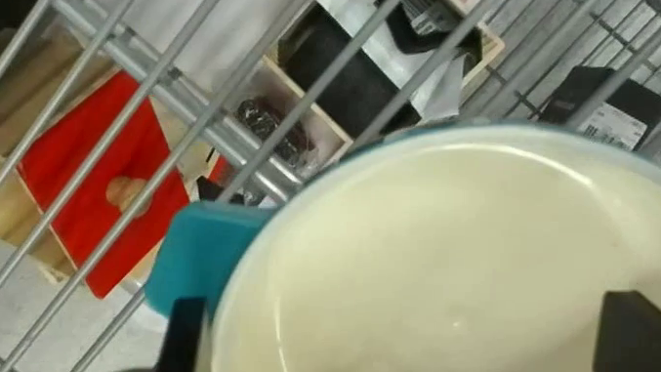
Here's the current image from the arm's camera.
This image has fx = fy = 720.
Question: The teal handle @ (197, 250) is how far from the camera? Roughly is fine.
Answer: The teal handle @ (197, 250) has a depth from the camera of 165 mm.

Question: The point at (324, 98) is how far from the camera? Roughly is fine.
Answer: The point at (324, 98) has a depth from the camera of 590 mm.

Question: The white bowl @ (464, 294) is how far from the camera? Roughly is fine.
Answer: The white bowl @ (464, 294) has a depth from the camera of 182 mm.

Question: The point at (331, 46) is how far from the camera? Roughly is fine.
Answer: The point at (331, 46) has a depth from the camera of 579 mm.

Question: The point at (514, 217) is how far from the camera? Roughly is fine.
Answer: The point at (514, 217) has a depth from the camera of 174 mm.

